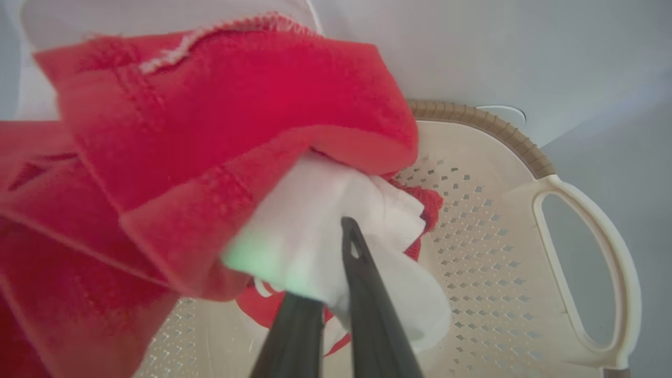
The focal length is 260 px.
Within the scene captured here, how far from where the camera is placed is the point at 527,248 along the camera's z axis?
179 millimetres

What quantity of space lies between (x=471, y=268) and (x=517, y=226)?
56 mm

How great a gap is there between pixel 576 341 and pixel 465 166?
0.138 meters

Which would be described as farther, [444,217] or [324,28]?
[444,217]

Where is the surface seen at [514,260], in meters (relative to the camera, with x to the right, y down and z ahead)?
(0.133, 0.045, 0.188)

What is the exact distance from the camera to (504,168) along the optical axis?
188 millimetres

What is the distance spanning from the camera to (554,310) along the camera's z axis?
6.24 inches

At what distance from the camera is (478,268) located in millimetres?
216

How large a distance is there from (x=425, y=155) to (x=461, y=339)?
16.2 centimetres

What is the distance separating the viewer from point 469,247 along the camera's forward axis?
0.744ft

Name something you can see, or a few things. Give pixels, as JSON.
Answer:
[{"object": "perforated basket", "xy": [525, 152]}]

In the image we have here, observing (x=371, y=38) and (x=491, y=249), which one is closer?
(x=371, y=38)

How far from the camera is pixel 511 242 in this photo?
0.191 metres

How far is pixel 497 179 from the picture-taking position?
19.6cm

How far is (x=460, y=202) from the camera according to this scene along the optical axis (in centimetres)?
23.0

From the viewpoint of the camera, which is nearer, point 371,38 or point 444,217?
point 371,38

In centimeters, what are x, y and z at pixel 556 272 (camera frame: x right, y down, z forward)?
(14.3, 4.7, 16.0)

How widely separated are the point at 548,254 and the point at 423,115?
13.3cm
